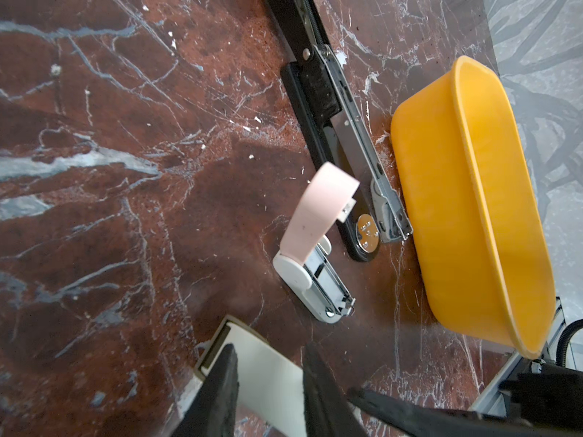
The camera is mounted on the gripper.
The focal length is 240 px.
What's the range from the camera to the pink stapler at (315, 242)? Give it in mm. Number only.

111

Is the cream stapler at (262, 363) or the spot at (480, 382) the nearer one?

cream stapler at (262, 363)

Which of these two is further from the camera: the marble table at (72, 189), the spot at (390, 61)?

spot at (390, 61)

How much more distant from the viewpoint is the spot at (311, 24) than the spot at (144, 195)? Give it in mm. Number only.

53

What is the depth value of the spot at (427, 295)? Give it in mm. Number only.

254

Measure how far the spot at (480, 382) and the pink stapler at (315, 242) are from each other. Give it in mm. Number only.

328

